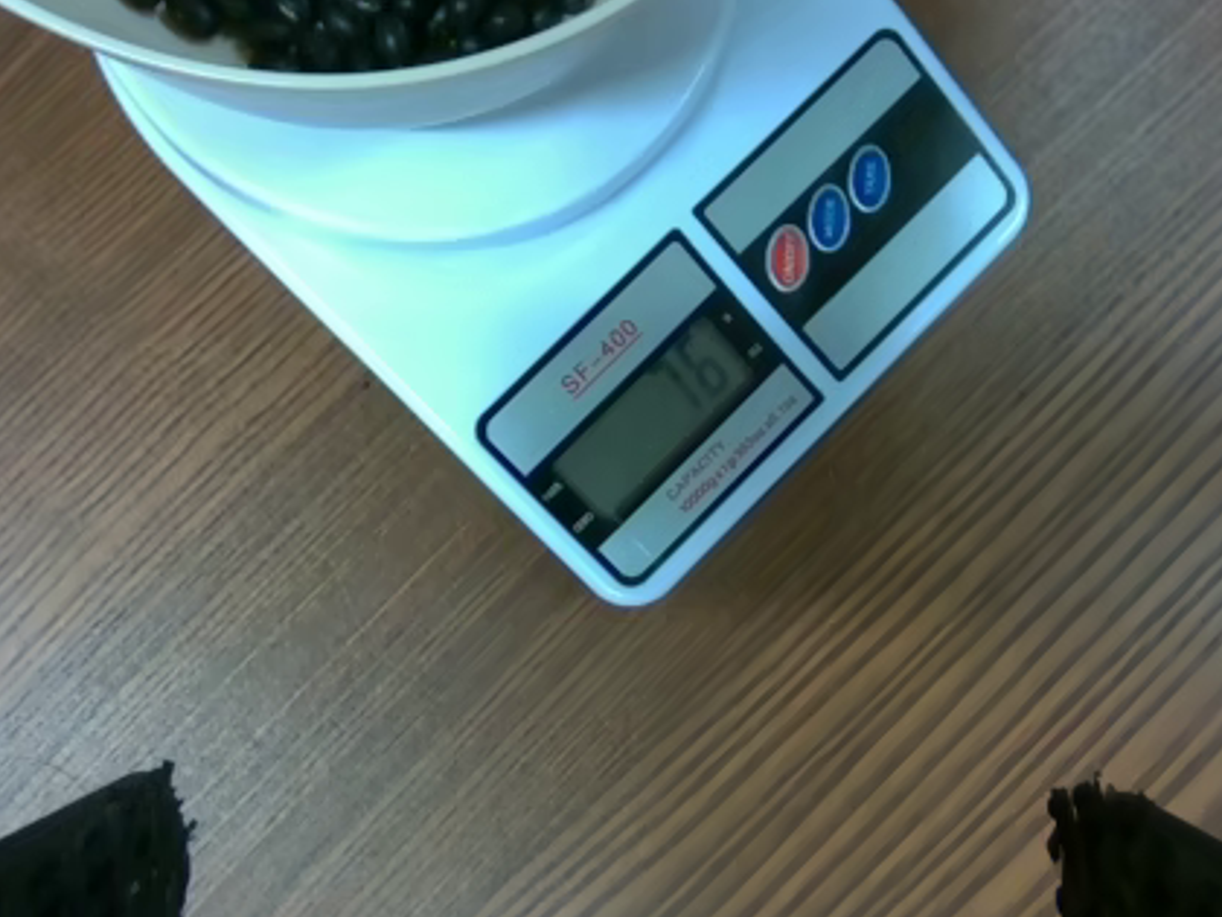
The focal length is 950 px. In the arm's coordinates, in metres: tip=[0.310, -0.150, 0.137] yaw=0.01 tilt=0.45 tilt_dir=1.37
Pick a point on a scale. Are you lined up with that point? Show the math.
Scale: at (632, 266)
Spot straight below the gripper: (580, 616)
Gap right in the picture: about 0.010 m
Gap up in the picture: about 0.085 m
Picture right, in the arm's axes = (cos(yaw), sin(yaw)) = (cos(0.01), sin(0.01)) = (1.000, 0.010)
Picture up, in the arm's axes = (-sin(yaw), cos(yaw)) = (-0.010, 1.000)
Move = gap right * picture right + gap up * picture up = 0.010 * (1.000, 0.010) + 0.085 * (-0.010, 1.000) = (0.009, 0.085) m
Target = tip + move = (0.310, -0.150) + (0.009, 0.085) = (0.319, -0.065) m
Distance to move = sqrt(0.009^2 + 0.085^2) = 0.085 m
Lined up (within 0.02 m)? 0.085 >= 0.02, so no
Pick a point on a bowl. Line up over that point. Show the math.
Bowl: at (420, 97)
Spot straight below the gripper: (580, 616)
Gap right in the picture: about -0.029 m
Gap up in the picture: about 0.092 m
Picture right, in the arm's axes = (cos(yaw), sin(yaw)) = (cos(0.01), sin(0.01)) = (1.000, 0.010)
Picture up, in the arm's axes = (-sin(yaw), cos(yaw)) = (-0.010, 1.000)
Move = gap right * picture right + gap up * picture up = -0.029 * (1.000, 0.010) + 0.092 * (-0.010, 1.000) = (-0.030, 0.092) m
Target = tip + move = (0.310, -0.150) + (-0.030, 0.092) = (0.280, -0.058) m
Distance to move = sqrt((-0.030)^2 + 0.092^2) = 0.097 m
Lined up to begin with (within 0.02 m)? 0.097 >= 0.02, so no
